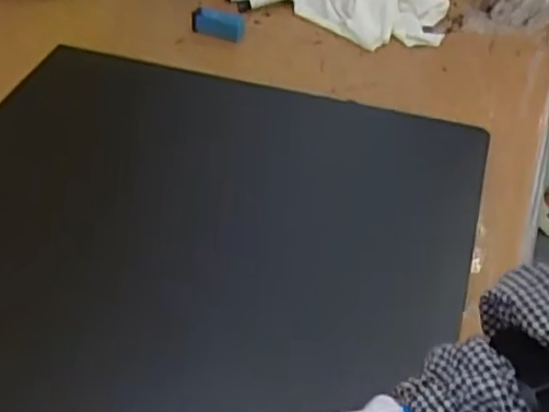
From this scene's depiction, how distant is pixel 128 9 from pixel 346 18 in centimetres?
28.4

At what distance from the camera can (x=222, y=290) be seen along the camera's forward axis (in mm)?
903

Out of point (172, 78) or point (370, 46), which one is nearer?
point (172, 78)

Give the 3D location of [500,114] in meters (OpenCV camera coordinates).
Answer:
(0.262, -0.106, 0.801)

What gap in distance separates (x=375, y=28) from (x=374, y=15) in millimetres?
19

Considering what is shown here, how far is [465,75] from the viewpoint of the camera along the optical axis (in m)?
0.84

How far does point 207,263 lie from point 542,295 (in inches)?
22.93

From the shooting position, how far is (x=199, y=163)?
2.756 ft

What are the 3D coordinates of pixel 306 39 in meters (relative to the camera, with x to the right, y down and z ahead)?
(0.041, -0.213, 0.891)

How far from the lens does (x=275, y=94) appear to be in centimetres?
77.6

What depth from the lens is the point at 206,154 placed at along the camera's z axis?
2.734 feet

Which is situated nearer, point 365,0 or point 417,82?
point 417,82

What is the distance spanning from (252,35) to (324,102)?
18.7 cm

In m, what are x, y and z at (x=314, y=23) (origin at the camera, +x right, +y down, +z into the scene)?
(0.053, -0.242, 0.921)

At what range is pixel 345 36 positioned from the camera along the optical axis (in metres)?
0.92

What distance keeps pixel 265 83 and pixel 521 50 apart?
33.9 centimetres

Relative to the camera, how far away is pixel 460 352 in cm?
35.5

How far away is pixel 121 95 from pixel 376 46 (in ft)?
1.09

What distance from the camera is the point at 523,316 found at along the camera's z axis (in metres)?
0.35

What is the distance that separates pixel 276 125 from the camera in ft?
2.60

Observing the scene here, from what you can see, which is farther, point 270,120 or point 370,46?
point 370,46
